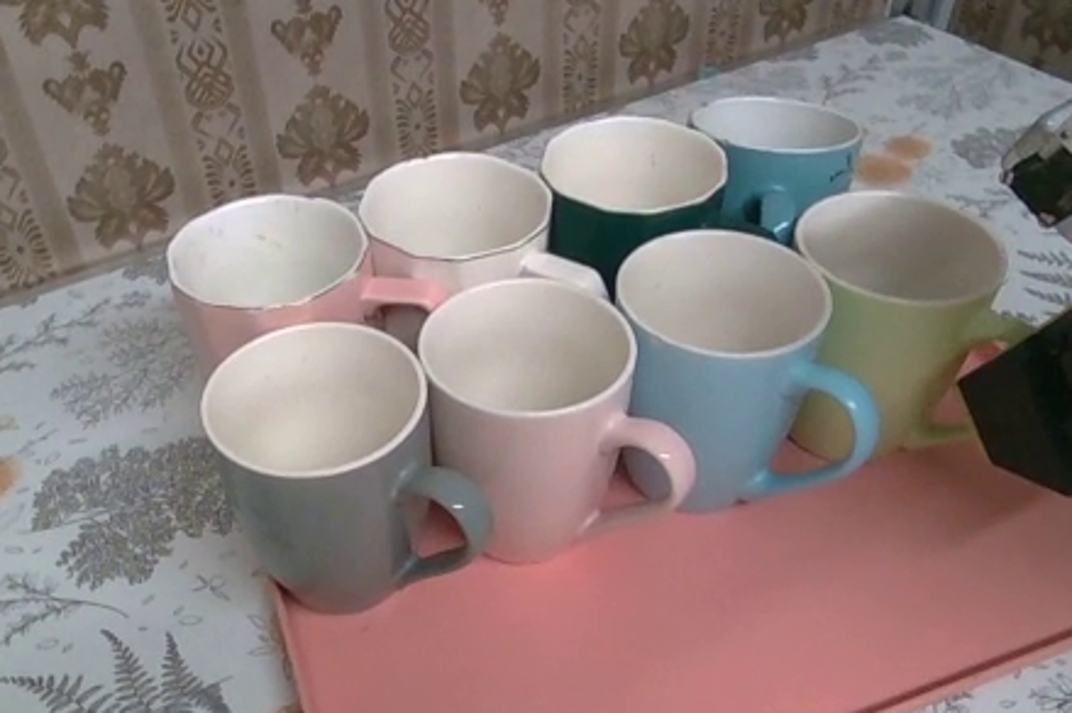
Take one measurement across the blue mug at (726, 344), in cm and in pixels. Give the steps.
Physical size ≈ 11.6 cm
Endpoints: (680, 232), (787, 489)
Size in pixels = √((787 - 680)² + (489 - 232)²) = 278 px
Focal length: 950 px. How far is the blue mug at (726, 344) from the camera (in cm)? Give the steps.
Depth = focal length × physical size / size in pixels = 950 × 11.6 / 278 = 39.6 cm
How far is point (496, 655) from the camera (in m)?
0.377
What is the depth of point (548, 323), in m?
0.384
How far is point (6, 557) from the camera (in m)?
0.428
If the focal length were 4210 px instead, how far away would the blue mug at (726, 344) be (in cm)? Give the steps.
Depth = focal length × physical size / size in pixels = 4210 × 11.6 / 278 = 175.7 cm
